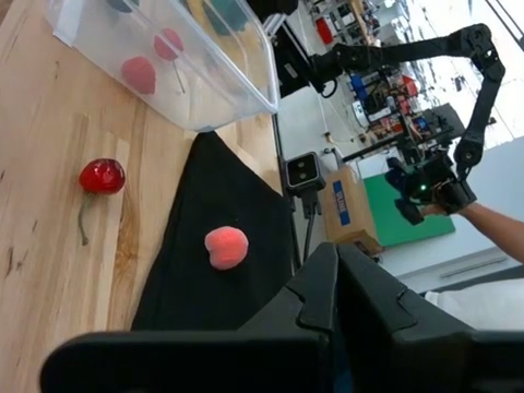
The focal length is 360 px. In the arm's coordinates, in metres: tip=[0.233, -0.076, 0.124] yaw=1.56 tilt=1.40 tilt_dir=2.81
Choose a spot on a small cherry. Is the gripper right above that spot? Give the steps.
Small cherry: pixel (102, 176)
Going straight down, the gripper lands at: (48, 361)
Error right in the image: about -0.032 m (measured in the arm's xy plane; from this camera angle, the point appears right of the landing spot)
Error up in the image: about 0.089 m
Image right, in the arm's axes = (cos(yaw), sin(yaw)) = (cos(1.56), sin(1.56)) = (0.011, 1.000)
Image up, in the arm's axes = (-sin(yaw), cos(yaw)) = (-1.000, 0.011)
Move = error right * image right + error up * image up = -0.032 * (0.011, 1.000) + 0.089 * (-1.000, 0.011) = (-0.089, -0.031) m
Goal = tip + move = (0.233, -0.076) + (-0.089, -0.031) = (0.144, -0.107) m
Length of the move = sqrt((-0.089)^2 + (-0.031)^2) = 0.094 m
Lined up (within 0.02 m)? 0.094 >= 0.02, so no
